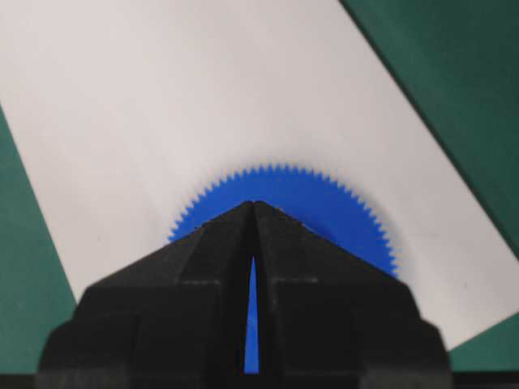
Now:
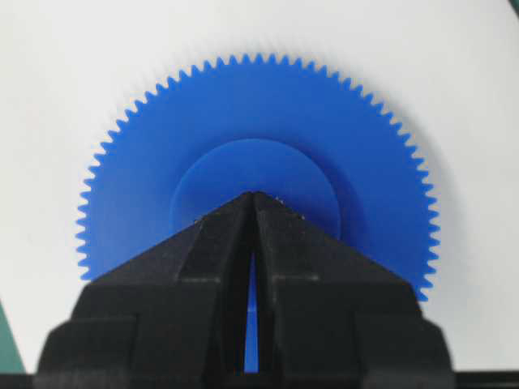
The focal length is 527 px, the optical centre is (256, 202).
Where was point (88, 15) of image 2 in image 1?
[123, 67]
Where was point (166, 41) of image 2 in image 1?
[169, 79]
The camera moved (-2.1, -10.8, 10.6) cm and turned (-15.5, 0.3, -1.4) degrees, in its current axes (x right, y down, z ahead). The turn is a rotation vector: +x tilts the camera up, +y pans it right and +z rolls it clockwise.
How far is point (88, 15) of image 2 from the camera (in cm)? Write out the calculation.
Same point in image 1: (123, 67)
Lens distortion: small
Without the rotation = (123, 67) rotated by (15.5, -0.3, 1.4) degrees = (110, -105)
Shift in y = -105 - 15 = -120 px
Pixels from centre = -105 - 202 = -307 px
Depth = (focal length · move down - pixels from centre · move ahead) / shift = (527 · (-10.8) - (-307) · 10.6) / (-120) = (-5691.6 - (-3254.2)) / (-120) = -2437.4 / (-120) = 20.3 cm
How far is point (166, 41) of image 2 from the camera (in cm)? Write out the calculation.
Same point in image 1: (169, 79)
Lens distortion: small
Without the rotation = (169, 79) rotated by (15.5, -0.3, 1.4) degrees = (162, -88)
Shift in y = -88 - 41 = -129 px
Pixels from centre = -88 - 202 = -290 px
Depth = (focal length · move down - pixels from centre · move ahead) / shift = (527 · (-10.8) - (-290) · 10.6) / (-129) = (-5691.6 - (-3074)) / (-129) = -2617.6 / (-129) = 20.3 cm
